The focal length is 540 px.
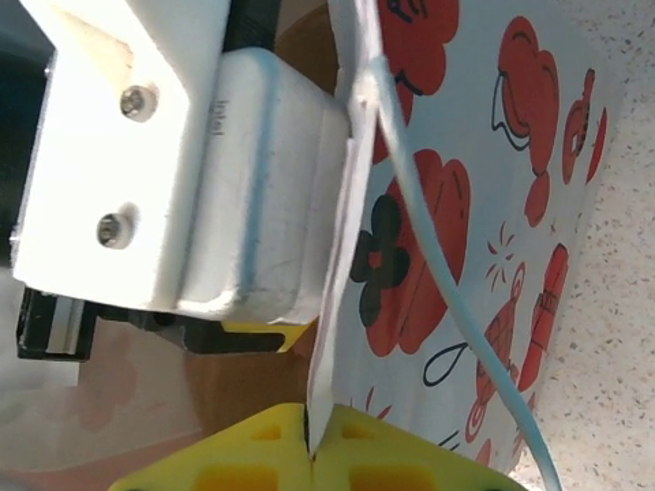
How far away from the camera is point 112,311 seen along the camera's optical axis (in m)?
0.143

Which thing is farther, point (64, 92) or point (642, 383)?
point (642, 383)

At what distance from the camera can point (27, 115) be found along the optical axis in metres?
0.117

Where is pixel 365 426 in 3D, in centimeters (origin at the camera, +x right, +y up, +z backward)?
(0.6, -2.7, -8.1)

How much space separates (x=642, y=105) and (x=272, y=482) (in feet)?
1.023

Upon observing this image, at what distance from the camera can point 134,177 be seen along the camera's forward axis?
0.268 ft

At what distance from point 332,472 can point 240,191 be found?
0.129 feet

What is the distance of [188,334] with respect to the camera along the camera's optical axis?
132 millimetres

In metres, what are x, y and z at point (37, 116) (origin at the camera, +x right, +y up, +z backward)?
(-0.066, 0.030, -0.118)

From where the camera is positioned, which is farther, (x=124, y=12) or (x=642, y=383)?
(x=642, y=383)

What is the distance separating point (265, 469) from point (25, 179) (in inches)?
3.44

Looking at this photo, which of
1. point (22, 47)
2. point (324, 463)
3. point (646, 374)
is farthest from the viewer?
point (646, 374)

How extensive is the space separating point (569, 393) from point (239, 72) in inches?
11.59

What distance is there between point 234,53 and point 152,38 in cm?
1.2

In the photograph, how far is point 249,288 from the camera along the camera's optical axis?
79 mm

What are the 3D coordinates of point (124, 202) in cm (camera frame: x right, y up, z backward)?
(-3.2, 0.7, -8.2)

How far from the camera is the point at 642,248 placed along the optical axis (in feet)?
0.972

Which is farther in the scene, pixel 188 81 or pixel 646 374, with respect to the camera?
pixel 646 374

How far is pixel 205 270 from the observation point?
0.081 m

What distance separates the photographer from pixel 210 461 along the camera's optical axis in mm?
71

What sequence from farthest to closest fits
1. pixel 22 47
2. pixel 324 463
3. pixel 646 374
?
pixel 646 374
pixel 22 47
pixel 324 463

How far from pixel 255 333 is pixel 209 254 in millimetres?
72

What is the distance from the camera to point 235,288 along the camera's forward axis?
0.079 m
